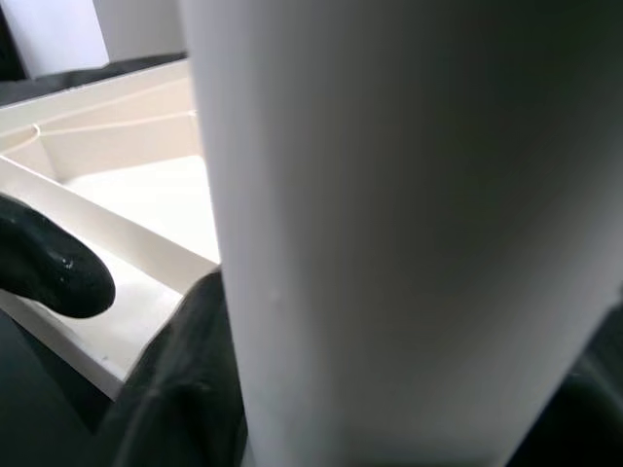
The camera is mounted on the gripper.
Relative to the camera, the surface at x=483, y=60 sits at a depth of 4.0 centimeters.
The straight-line distance between the surface at x=243, y=57 and the surface at x=431, y=315 is 4.1 centimeters.
The surface at x=496, y=83 has a depth from the camera of 4.1 centimeters.
